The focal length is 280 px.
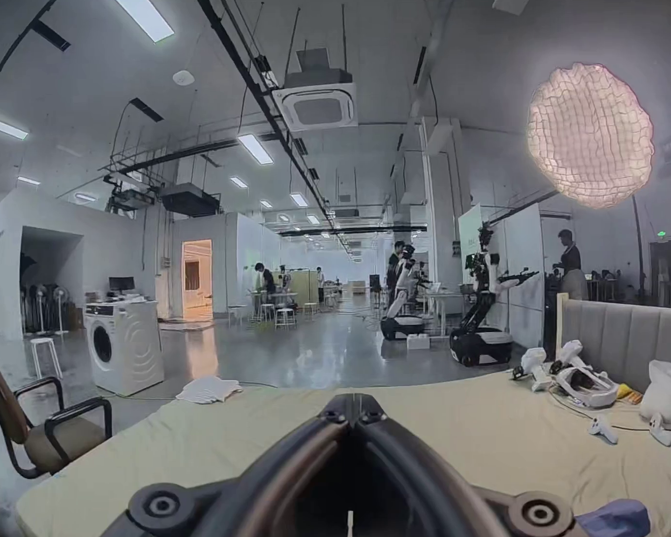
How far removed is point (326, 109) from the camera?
10.659 ft

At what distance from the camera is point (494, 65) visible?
3740mm

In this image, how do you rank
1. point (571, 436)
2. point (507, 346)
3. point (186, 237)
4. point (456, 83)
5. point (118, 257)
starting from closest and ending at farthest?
point (571, 436) → point (507, 346) → point (456, 83) → point (118, 257) → point (186, 237)

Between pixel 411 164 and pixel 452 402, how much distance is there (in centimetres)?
734.9

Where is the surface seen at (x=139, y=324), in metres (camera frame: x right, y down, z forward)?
(-1.834, 0.492, 2.108)

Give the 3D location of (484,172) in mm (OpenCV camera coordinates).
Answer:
(4150, -2782, 6685)

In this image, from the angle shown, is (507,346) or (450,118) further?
(450,118)

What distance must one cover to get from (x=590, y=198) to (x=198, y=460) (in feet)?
7.079

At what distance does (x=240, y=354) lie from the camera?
3.768 metres

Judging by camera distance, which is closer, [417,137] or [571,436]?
[571,436]

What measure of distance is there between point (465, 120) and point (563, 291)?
5205mm

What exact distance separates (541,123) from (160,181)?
26.430 ft

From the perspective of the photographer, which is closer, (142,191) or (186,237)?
(142,191)

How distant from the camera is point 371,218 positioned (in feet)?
26.500

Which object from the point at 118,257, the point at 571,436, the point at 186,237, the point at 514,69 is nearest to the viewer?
the point at 571,436

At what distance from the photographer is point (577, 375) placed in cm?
77.8

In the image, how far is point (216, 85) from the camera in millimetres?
4568

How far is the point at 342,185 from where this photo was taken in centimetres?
831.4

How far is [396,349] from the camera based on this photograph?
369.6 centimetres

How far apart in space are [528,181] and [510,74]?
3748mm

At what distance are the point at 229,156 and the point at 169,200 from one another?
209.5 cm

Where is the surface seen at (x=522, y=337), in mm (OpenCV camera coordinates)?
(2362, 858, 2863)

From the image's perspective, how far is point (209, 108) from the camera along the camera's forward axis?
17.164 feet
